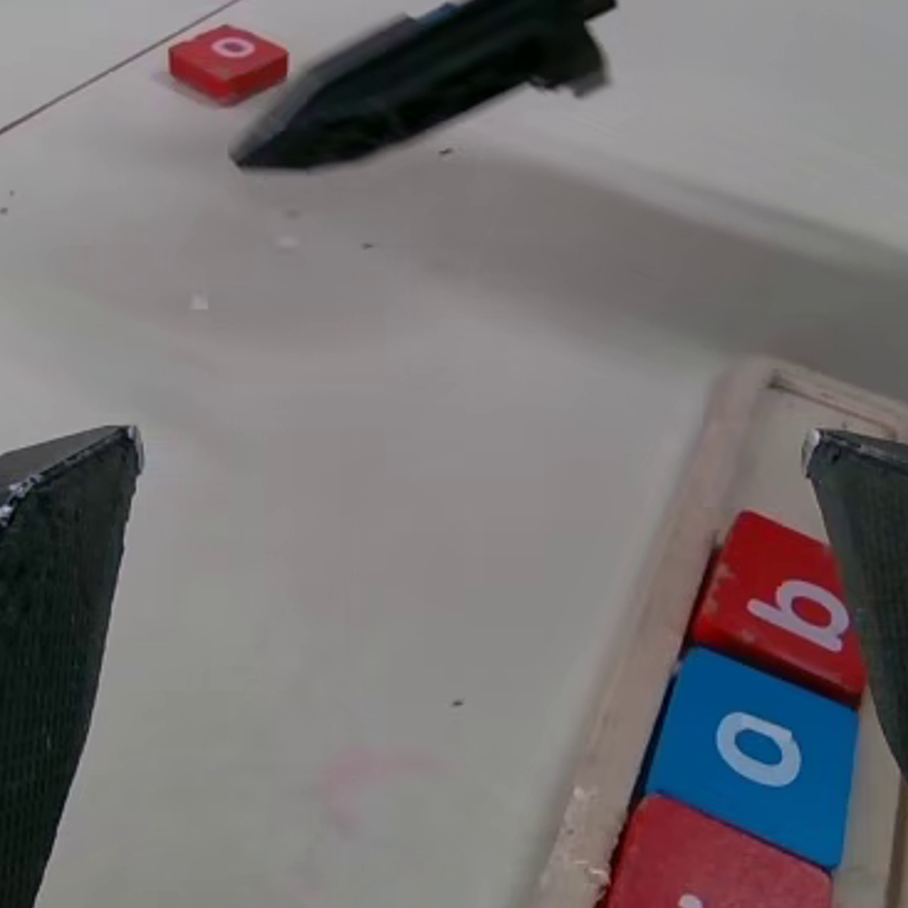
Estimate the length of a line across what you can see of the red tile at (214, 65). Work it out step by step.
True size ≈ 4.0 cm
Opposite edges: (167, 65), (288, 65)
Apparent size = 288 - 167 = 121 px
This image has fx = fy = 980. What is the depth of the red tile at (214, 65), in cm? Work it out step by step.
Distance from the camera = focal length · true size / apparent size = 980 · 4.0 / 121 = 32.4 cm
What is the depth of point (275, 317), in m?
0.246
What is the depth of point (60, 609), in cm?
8.1
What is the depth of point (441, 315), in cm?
25.2
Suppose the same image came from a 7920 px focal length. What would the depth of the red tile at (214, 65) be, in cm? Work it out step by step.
Distance from the camera = focal length · true size / apparent size = 7920 · 4.0 / 121 = 261.8 cm
